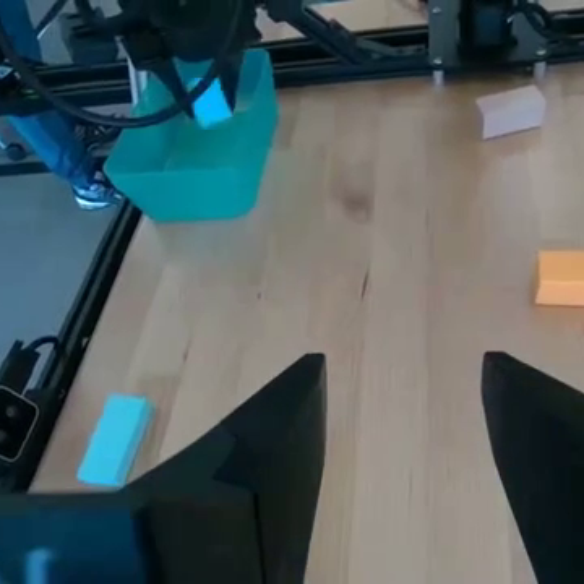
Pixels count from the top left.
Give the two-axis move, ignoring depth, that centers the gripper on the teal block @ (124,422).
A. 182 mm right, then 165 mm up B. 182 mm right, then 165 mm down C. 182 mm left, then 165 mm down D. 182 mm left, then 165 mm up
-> C
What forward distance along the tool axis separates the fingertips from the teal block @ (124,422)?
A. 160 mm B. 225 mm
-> B
